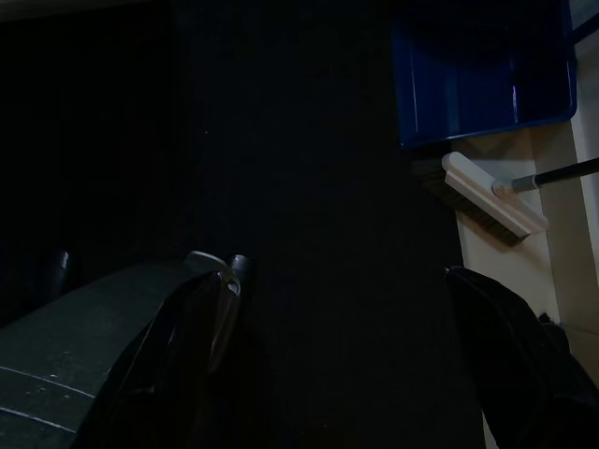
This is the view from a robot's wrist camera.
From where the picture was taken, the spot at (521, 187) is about 52.4 centimetres away.
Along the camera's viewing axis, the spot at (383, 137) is 60.3 centimetres out.
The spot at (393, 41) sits 60.4 centimetres from the camera.
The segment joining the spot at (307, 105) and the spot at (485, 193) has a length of 29.5 centimetres.
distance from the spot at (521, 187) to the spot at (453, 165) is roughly 9.5 centimetres
